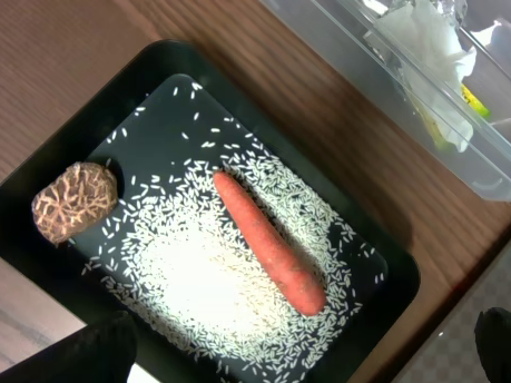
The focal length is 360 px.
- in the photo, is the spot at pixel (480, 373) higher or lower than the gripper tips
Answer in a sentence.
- The spot at pixel (480, 373) is lower in the photo.
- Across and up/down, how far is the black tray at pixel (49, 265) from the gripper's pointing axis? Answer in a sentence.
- The sideways and vertical offset from the gripper's axis to the black tray at pixel (49, 265) is 18.9 centimeters to the left and 8.7 centimeters down.
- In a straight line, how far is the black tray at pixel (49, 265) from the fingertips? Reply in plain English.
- Straight-line range from the fingertips to the black tray at pixel (49, 265): 25.4 centimeters.
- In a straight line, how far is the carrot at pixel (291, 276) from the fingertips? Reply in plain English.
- Straight-line range from the fingertips to the carrot at pixel (291, 276): 18.4 centimeters.
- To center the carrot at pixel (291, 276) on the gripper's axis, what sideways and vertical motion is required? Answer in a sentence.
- Aligning the claw with the carrot at pixel (291, 276) in gripper coordinates takes 1.1 centimeters to the left and 10.1 centimeters down.
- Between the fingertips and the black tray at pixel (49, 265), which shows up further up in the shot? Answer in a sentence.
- The black tray at pixel (49, 265) is further up in the shot.
